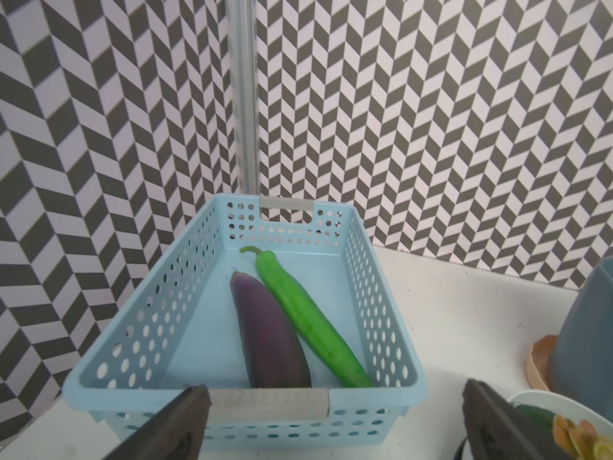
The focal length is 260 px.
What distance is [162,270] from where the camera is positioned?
240 millimetres

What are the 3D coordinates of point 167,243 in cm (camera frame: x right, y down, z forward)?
(-19.3, 2.0, 37.0)

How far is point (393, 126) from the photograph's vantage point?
419 mm

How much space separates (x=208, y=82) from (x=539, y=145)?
0.494m

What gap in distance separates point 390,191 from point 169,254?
0.362m

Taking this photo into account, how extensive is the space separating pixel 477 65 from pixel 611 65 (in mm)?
153

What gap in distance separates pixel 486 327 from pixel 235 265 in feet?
1.184

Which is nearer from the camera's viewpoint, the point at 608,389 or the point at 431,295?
the point at 608,389

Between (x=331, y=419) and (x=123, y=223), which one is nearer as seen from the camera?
(x=331, y=419)

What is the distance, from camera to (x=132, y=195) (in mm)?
307

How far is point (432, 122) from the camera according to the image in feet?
1.317

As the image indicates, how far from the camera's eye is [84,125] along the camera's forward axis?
9.84 inches

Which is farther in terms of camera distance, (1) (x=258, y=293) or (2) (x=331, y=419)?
(1) (x=258, y=293)

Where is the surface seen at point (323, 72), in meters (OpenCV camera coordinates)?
(0.030, -0.228, 0.417)

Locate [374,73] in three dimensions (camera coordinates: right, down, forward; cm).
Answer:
(10.5, -21.8, 39.8)

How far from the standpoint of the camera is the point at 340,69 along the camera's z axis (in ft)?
1.340

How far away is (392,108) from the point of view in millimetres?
410

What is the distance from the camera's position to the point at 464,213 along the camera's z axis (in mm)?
436

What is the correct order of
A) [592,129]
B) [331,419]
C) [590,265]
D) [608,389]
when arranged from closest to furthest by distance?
[331,419] < [608,389] < [592,129] < [590,265]

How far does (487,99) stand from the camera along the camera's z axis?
371 millimetres

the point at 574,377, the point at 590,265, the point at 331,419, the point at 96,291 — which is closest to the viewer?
the point at 331,419

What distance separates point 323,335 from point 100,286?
0.247 meters

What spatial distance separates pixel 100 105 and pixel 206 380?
0.262m
